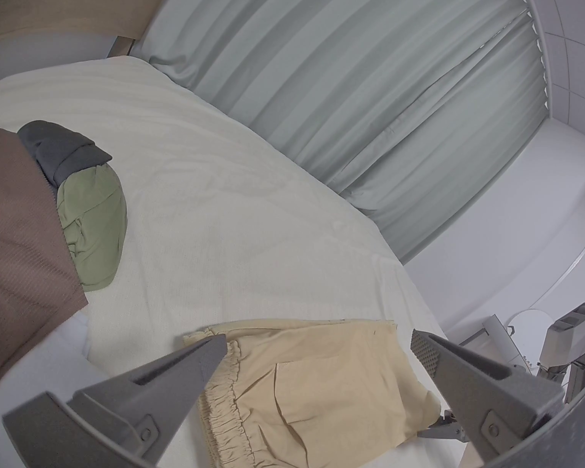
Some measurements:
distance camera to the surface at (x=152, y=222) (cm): 24.3
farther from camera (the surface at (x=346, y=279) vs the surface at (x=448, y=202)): surface at (x=448, y=202)
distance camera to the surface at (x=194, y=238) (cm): 27.8
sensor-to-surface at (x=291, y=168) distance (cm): 97.4
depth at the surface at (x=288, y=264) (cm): 38.3
